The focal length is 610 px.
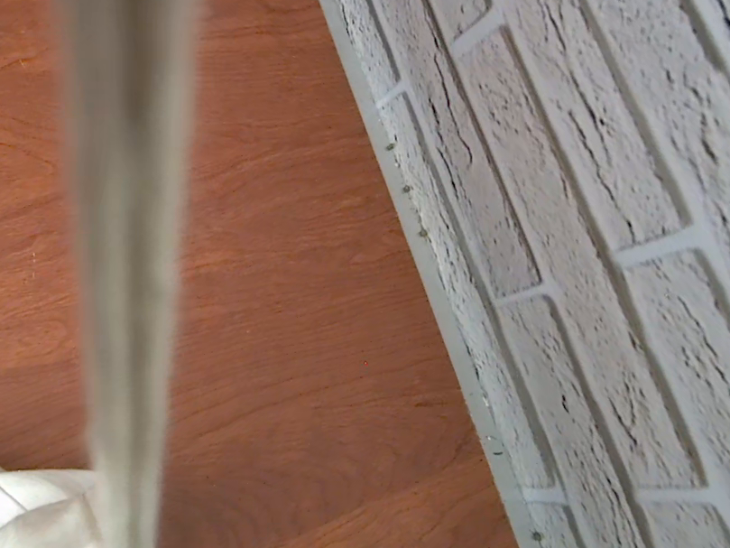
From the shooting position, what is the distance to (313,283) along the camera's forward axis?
45.8 cm

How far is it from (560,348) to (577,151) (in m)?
0.128

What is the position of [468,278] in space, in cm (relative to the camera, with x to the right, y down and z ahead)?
(7.3, 0.3, 54.6)

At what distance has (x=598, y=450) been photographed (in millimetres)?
501

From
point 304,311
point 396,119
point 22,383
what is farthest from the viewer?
point 396,119

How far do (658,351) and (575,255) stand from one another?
71 millimetres

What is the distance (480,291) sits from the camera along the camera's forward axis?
0.542 m

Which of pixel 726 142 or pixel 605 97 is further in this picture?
pixel 605 97

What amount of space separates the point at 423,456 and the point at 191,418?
178 millimetres

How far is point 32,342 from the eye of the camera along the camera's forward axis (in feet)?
1.058

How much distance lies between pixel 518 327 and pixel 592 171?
0.117m

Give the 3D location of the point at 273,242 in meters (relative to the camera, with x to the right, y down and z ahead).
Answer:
(-0.066, -0.022, 0.447)

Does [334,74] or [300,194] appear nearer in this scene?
[300,194]

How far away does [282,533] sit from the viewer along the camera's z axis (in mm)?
391

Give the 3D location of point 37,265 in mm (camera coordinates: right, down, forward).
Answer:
(-197, -5, 336)

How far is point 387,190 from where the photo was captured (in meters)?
0.528

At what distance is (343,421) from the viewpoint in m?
0.442

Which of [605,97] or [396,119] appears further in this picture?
[396,119]

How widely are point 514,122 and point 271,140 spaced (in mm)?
168

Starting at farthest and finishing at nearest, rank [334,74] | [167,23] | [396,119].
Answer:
[396,119]
[334,74]
[167,23]

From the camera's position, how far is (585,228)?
1.567 feet

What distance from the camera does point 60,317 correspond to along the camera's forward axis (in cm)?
33.7

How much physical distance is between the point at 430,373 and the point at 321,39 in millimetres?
268
